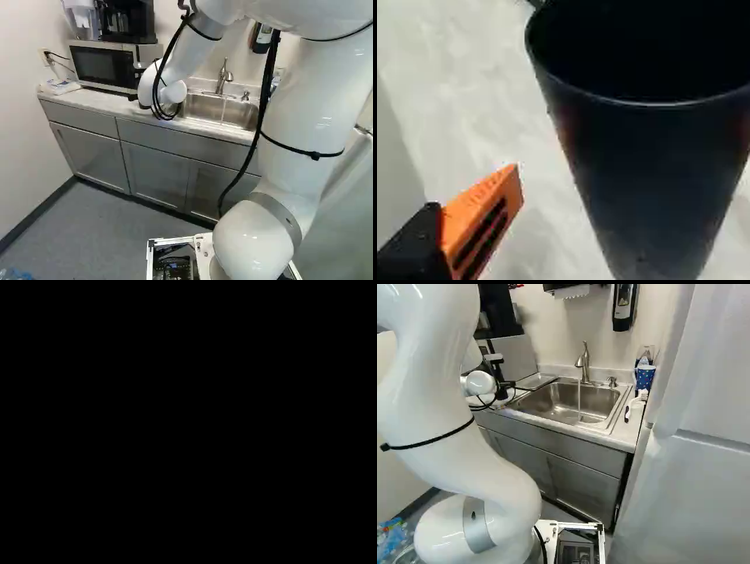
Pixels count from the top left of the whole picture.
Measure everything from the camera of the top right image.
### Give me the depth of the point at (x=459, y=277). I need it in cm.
14.4 centimeters, roughly.

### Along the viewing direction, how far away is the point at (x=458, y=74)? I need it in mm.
402 millimeters.

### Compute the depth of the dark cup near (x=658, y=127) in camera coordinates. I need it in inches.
That's 3.4 inches.

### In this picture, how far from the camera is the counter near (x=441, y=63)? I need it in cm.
Maybe 42.2 centimeters.

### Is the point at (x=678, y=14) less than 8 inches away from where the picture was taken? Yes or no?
Yes

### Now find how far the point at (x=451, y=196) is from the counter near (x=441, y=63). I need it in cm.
About 18.8 centimeters apart.

